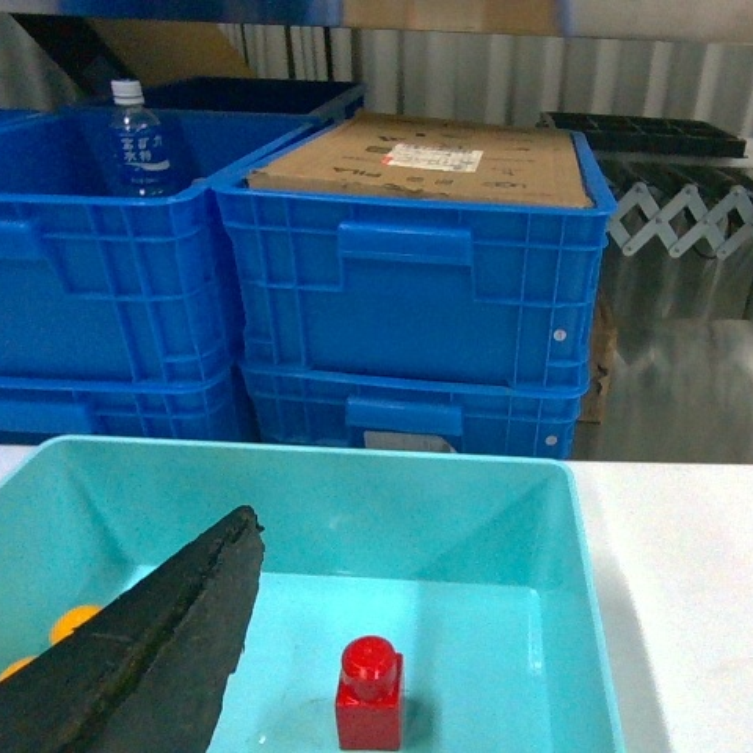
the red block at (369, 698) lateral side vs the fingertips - left
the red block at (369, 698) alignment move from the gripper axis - 2.2 inches left and 8.1 inches down
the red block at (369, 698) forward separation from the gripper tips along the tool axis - 4.2 inches
